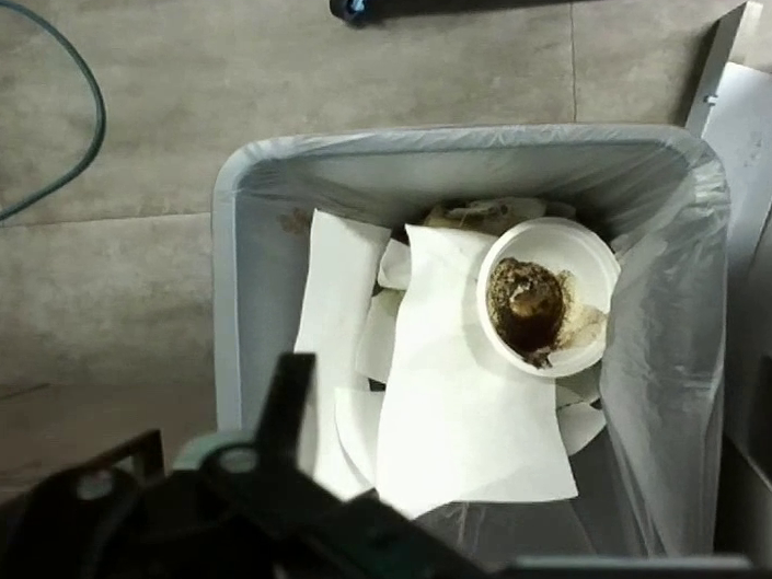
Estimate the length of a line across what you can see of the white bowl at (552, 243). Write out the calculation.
Physical size ≈ 15.3 cm
Edge pixels: (529, 372), (560, 217)
Size in pixels = √((560 − 529)² + (372 − 217)²) = 158 px
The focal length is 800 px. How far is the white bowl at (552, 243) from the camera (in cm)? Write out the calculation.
Depth = focal length × physical size / size in pixels = 800 × 15.3 / 158 = 77.5 cm
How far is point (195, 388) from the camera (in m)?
1.178
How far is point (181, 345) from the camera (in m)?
1.275
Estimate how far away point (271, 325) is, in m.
0.694
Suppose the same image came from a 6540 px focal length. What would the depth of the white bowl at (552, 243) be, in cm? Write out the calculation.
Depth = focal length × physical size / size in pixels = 6540 × 15.3 / 158 = 633.3 cm
